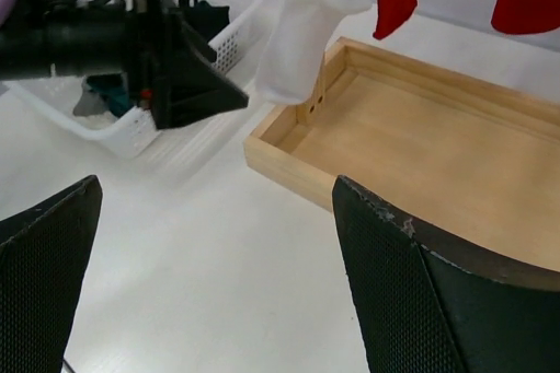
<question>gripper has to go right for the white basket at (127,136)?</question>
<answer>No</answer>
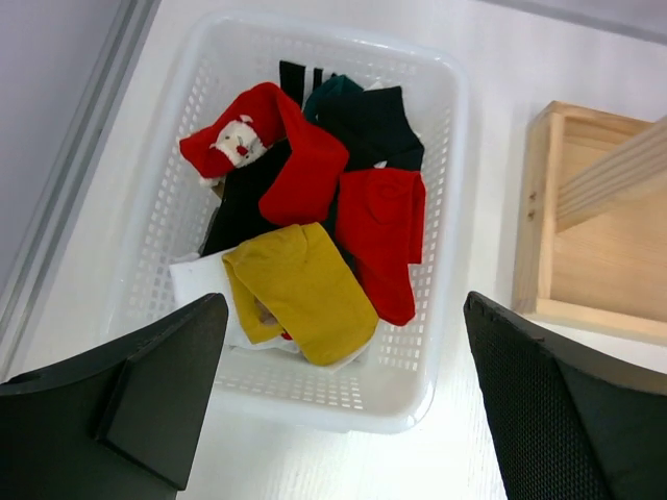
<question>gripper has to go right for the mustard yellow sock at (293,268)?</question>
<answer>No</answer>
